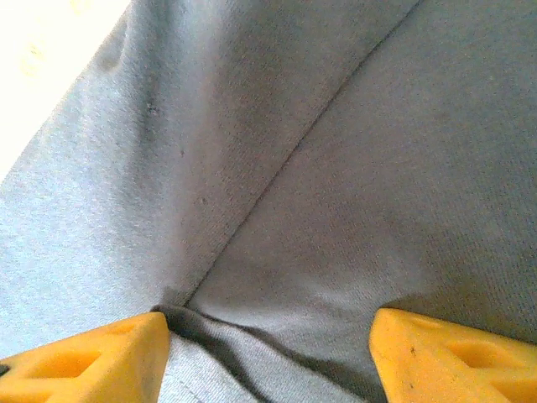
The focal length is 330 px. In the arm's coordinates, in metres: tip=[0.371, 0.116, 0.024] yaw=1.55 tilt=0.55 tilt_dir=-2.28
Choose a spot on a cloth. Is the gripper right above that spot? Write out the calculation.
Cloth: at (170, 189)
Going straight down, the gripper lands at: (285, 315)
Offset right in the picture ≈ -0.041 m
Offset up in the picture ≈ 0.038 m
Picture right, in the arm's axes = (cos(yaw), sin(yaw)) = (cos(1.55), sin(1.55)) = (0.021, 1.000)
Picture up, in the arm's axes = (-sin(yaw), cos(yaw)) = (-1.000, 0.021)
Move = offset right × picture right + offset up × picture up = -0.041 × (0.021, 1.000) + 0.038 × (-1.000, 0.021) = (-0.039, -0.040) m
Target = tip + move = (0.371, 0.116) + (-0.039, -0.040) = (0.332, 0.076) m
Distance to move = √((-0.039)² + (-0.040)²) = 0.056 m
Lined up (within 0.02 m)? 0.056 ≥ 0.02, so no
